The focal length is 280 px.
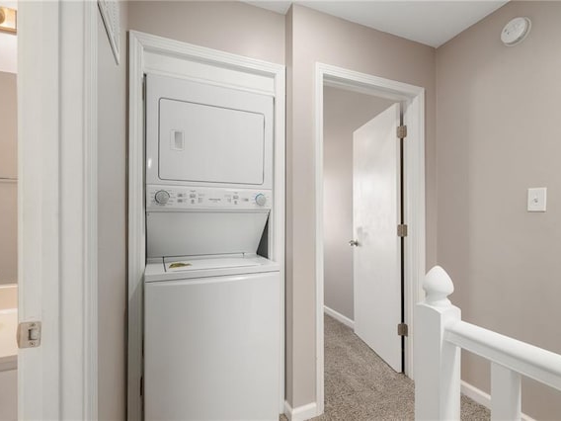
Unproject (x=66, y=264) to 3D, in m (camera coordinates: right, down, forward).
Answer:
(-0.51, 0.13, 0.67)

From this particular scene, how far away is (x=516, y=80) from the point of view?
1608 mm

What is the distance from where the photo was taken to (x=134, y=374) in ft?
4.73

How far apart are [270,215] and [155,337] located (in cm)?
88

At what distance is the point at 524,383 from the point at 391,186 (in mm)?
1466

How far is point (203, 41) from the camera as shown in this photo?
161 centimetres

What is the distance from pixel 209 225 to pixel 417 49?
2025 mm

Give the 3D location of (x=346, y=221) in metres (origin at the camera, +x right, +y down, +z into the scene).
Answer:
(0.76, 0.13, 3.16)

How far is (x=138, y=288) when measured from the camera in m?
1.46

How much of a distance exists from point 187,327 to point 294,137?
119cm

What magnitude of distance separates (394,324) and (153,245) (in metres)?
1.88

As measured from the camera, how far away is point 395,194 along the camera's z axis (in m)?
2.17

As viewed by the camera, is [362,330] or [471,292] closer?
[471,292]

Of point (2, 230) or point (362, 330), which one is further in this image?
point (362, 330)

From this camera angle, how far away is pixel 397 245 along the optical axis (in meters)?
2.14

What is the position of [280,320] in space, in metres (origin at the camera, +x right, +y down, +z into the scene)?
(0.00, 0.67, 1.68)

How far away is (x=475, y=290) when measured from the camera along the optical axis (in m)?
1.85

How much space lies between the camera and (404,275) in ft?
6.98

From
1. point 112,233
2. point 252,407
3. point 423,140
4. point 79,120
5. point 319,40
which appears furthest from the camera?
point 423,140

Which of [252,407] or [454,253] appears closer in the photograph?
[252,407]

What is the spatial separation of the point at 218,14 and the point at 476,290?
7.93 feet

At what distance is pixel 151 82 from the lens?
1469 millimetres

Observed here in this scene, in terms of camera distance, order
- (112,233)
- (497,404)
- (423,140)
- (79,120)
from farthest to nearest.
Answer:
1. (423,140)
2. (112,233)
3. (79,120)
4. (497,404)
